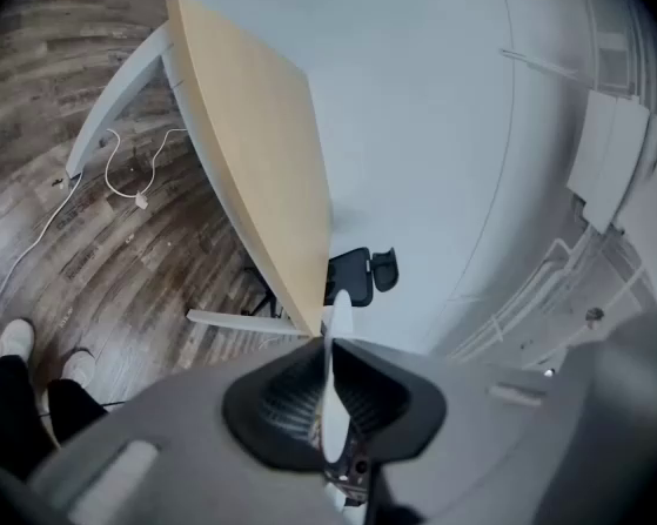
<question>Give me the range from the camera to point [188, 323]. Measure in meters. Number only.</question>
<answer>0.83</answer>
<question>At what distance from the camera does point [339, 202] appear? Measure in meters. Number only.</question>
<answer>1.36</answer>
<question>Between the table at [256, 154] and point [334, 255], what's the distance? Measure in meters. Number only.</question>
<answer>1.48</answer>
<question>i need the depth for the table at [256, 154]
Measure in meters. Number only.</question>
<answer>0.35</answer>
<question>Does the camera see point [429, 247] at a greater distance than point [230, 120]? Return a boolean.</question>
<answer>True</answer>
